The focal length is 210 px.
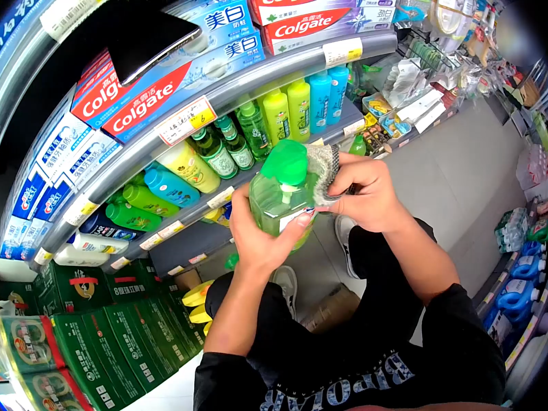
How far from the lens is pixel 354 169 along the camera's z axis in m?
0.214

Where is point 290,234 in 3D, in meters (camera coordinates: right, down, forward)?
(0.020, 0.034, 0.248)

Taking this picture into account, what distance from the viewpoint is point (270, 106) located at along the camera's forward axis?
1.093ft

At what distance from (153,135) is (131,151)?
0.037 metres

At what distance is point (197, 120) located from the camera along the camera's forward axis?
0.753 feet

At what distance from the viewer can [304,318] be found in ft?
2.431

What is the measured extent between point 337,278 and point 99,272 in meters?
0.899

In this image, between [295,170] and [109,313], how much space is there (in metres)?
0.584

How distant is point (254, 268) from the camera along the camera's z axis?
28.3 centimetres

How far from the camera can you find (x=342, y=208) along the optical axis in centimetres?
22.9

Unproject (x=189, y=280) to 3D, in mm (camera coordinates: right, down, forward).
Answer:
(-385, 343, 862)

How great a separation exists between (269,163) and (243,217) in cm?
9.5

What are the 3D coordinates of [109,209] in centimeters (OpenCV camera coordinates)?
(-32.1, 0.6, 32.1)

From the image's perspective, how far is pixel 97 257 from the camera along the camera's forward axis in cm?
39.5

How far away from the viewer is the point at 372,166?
214mm

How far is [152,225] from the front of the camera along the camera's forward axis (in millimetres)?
458

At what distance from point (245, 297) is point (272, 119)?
11.93 inches
